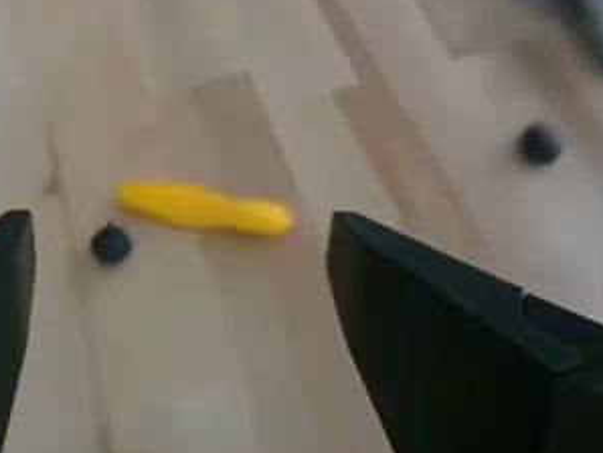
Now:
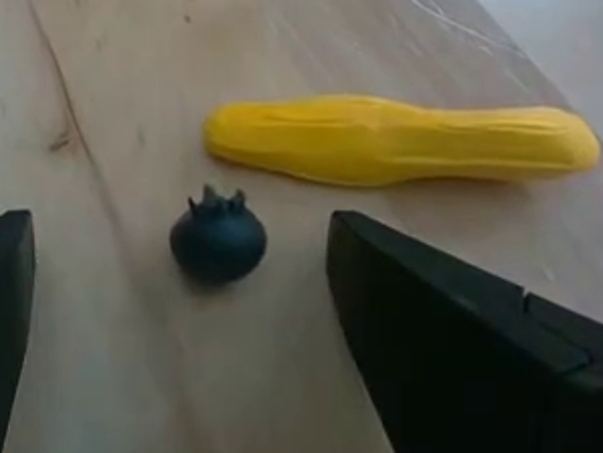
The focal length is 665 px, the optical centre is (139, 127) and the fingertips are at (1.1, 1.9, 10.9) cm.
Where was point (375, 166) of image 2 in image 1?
[193, 220]
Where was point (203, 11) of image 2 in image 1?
[135, 124]
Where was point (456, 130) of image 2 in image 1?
[229, 207]
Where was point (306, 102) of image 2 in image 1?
[167, 184]
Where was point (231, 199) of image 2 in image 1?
[121, 228]
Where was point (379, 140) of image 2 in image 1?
[196, 208]
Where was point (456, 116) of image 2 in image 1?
[232, 200]
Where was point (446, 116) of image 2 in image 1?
[227, 200]
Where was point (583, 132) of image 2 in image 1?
[283, 215]
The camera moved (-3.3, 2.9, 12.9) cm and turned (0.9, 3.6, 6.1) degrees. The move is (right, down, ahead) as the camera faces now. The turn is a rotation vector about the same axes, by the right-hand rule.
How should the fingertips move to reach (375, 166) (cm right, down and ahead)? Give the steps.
In image 1: (193, 220)
Lens distortion: small
Without the rotation = (193, 220) rotated by (-0.9, -3.6, -6.1) degrees = (161, 226)
Disparity in x = 161 - 375 = -214 px
Pixels from centre = 161 - 139 = 22 px
Depth = (focal length * move right - pixels from centre * move ahead) / disparity = (665 * (-3.3) - 22 * 12.9) / (-214) = (-2194.5 - 283.8) / (-214) = -2478.3 / (-214) = 11.6 cm
Right of the camera = (x - centre x) * depth / focal length = (375 - 139) * 11.6 / 665 = 4.1 cm
Down from the camera = (y - centre y) * depth / focal length = (166 - 127) * 11.6 / 665 = 0.7 cm
From the fingertips = (right, down, depth) - fingertips = (4.1, 0.7, 11.6) - (1.1, 1.9, 10.9) = (3.0, -1.2, 0.7) cm
If I closed now, would that point be between the fingertips? maybe
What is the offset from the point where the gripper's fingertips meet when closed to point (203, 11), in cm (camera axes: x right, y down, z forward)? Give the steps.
In image 1: (135, 124)
Lens distortion: small
Without the rotation = (135, 124) rotated by (-0.9, -3.6, -6.1) degrees = (93, 137)
Disparity in y = 137 - 11 = 126 px
Pixels from centre = 137 - 127 = 10 px
Depth = (focal length * move down - pixels from centre * move ahead) / disparity = (665 * 2.9 - 10 * 12.9) / 126 = (1928.5 - 129) / 126 = 1799.5 / 126 = 14.3 cm
Right of the camera = (x - centre x) * depth / focal length = (203 - 139) * 14.3 / 665 = 1.4 cm
Down from the camera = (y - centre y) * depth / focal length = (11 - 127) * 14.3 / 665 = -2.5 cm
From the fingertips = (right, down, depth) - fingertips = (1.4, -2.5, 14.3) - (1.1, 1.9, 10.9) = (0.3, -4.4, 3.4) cm
If I closed now, would that point be between the fingertips? no
